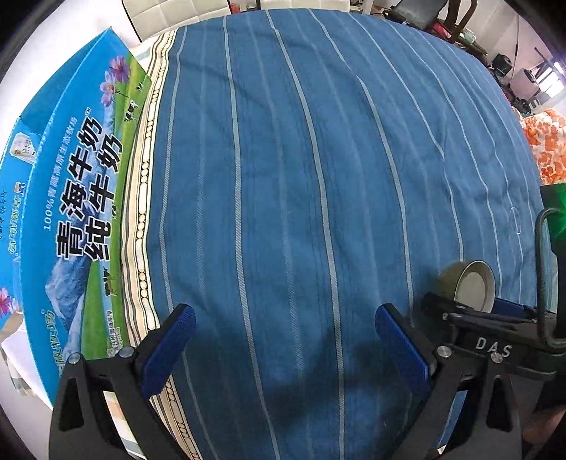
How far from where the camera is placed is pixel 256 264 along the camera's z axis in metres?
0.153

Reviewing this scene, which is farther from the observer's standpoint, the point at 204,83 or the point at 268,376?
the point at 204,83

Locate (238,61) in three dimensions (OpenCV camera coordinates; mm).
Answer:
(-49, -188, 187)

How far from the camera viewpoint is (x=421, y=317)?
0.143m

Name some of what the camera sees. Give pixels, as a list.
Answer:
- large blue milk carton box (69,219)
- orange floral fabric (546,148)

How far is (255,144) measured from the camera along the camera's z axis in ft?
0.553

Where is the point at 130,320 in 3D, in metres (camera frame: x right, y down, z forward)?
(-0.138, 0.080, 0.149)

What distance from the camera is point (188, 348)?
144mm

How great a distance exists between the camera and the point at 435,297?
0.124m

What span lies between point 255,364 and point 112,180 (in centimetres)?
19.6

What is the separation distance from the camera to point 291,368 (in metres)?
0.140

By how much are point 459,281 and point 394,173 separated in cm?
10.3

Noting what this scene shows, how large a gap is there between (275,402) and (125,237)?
192 millimetres

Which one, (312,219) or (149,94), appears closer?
(312,219)

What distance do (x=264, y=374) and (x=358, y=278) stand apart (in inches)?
3.99

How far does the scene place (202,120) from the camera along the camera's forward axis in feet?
0.574

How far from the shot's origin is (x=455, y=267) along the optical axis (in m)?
0.141
